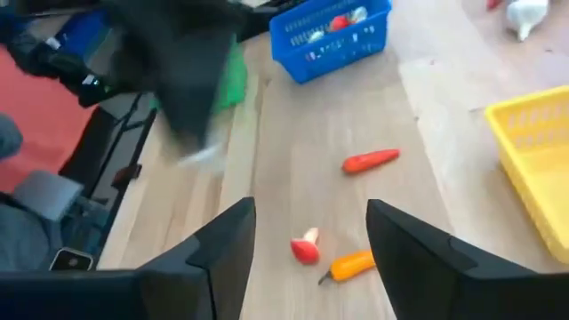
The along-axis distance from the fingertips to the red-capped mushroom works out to 11.1 cm.
